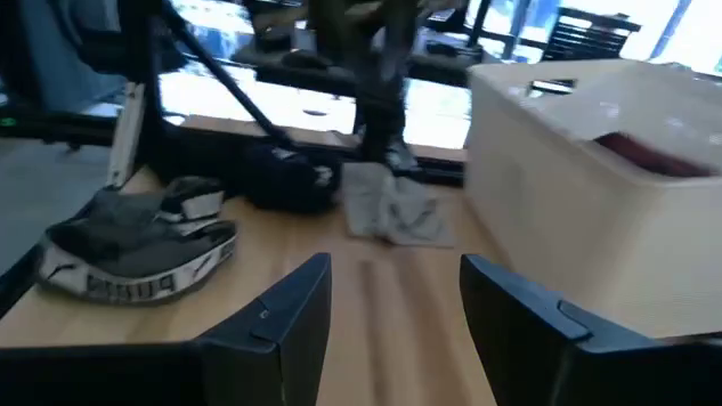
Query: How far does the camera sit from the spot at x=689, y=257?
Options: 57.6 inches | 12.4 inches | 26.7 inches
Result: 12.4 inches
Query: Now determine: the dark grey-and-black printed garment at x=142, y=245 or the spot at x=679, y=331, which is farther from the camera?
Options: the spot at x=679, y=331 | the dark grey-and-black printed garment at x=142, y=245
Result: the spot at x=679, y=331
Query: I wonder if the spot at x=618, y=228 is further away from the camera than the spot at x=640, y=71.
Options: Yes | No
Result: No
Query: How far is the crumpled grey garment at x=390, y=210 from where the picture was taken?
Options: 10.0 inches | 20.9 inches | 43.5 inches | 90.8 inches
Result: 20.9 inches
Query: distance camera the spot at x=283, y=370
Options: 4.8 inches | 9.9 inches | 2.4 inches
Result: 2.4 inches
